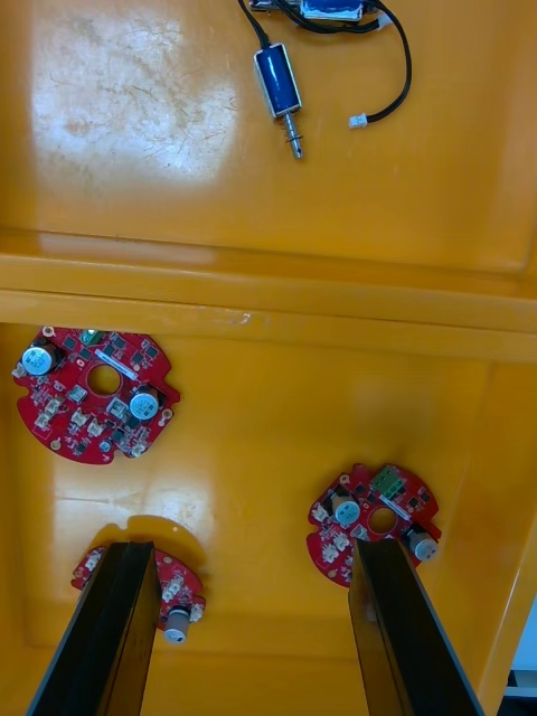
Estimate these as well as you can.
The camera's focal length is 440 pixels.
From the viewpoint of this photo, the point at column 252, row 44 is 217 mm away.
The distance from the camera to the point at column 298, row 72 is 221 mm.
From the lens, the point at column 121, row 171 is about 234 mm away.
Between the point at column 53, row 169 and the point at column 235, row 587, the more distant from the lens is the point at column 235, row 587.
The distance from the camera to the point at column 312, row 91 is 224 mm.
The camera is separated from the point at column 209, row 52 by 218 mm.
